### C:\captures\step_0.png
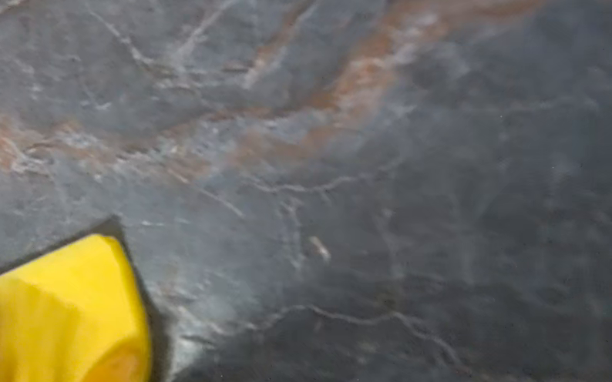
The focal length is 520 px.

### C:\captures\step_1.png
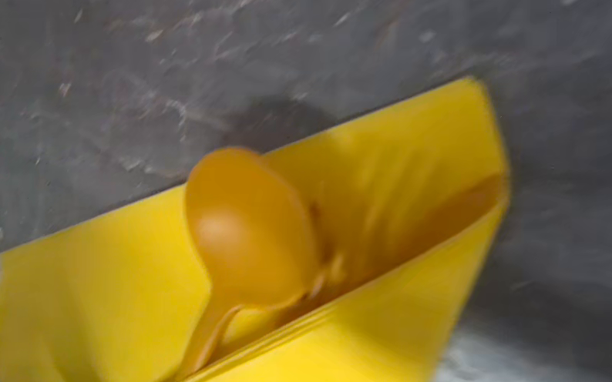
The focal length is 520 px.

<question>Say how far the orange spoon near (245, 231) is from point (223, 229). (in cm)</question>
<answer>0.6</answer>
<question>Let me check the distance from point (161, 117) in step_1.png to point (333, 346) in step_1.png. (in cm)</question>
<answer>7.9</answer>
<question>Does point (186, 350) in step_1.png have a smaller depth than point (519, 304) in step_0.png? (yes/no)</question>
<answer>No</answer>
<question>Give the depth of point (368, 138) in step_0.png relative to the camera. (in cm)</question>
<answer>8.6</answer>
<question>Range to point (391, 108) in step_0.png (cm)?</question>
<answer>8.5</answer>
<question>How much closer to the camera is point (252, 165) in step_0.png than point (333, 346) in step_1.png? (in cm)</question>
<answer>4.6</answer>
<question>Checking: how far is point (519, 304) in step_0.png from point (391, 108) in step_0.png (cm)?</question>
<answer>3.2</answer>
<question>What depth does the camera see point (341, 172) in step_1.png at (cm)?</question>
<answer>13.9</answer>
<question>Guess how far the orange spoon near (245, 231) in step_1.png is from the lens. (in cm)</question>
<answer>13.0</answer>
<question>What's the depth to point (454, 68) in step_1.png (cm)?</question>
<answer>12.9</answer>
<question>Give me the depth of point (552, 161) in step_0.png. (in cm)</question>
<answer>8.3</answer>
